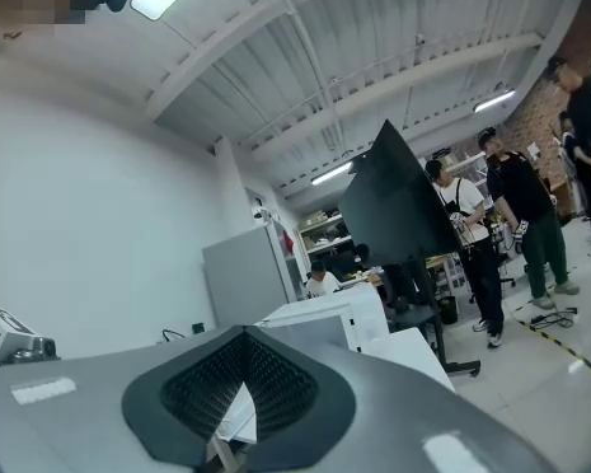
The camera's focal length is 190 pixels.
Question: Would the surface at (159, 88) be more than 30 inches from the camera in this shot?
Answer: yep

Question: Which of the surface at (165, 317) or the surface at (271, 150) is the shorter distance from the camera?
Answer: surface at (165, 317)

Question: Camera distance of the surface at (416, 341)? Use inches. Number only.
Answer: 27.0

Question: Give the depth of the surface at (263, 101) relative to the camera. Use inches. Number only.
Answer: 74.6

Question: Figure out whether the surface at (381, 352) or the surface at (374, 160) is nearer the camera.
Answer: surface at (381, 352)

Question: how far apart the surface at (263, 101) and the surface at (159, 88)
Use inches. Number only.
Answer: 44.6

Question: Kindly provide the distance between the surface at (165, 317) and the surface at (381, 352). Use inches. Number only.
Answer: 43.4

